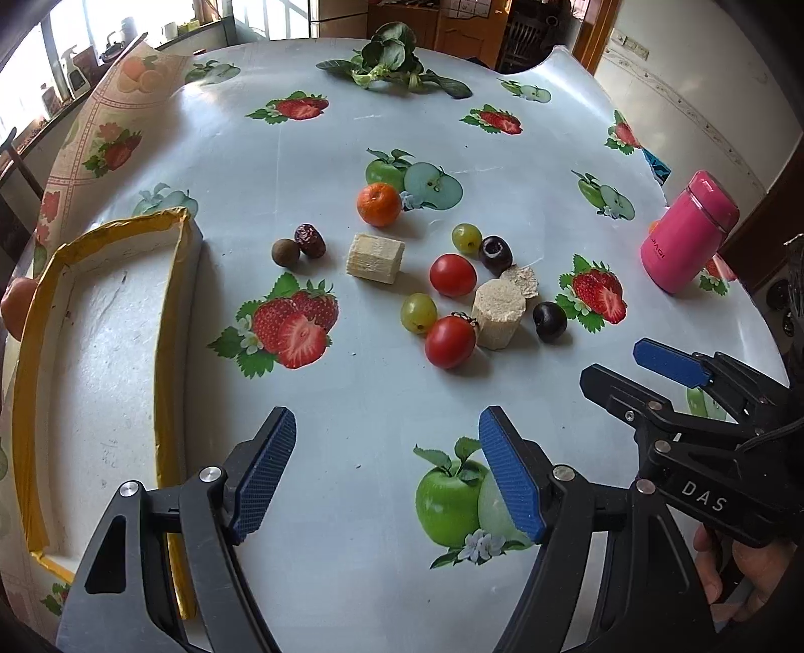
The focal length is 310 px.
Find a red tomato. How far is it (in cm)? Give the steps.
Pixel: (453, 275)
Opposite edges: (438, 292), (467, 260)
Apparent span = sqrt((467 - 438)^2 + (292 - 260)^2) = 43 px
Actual span ≈ 3.0 cm
Distance from the camera = focal length * actual span / apparent span = 310 * 3.0 / 43 = 21.6 cm
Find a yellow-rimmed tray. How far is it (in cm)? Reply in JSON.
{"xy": [129, 379], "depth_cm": 17.1}
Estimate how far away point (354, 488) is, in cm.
15.7
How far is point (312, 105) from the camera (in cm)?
28.4
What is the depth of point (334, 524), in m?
0.147
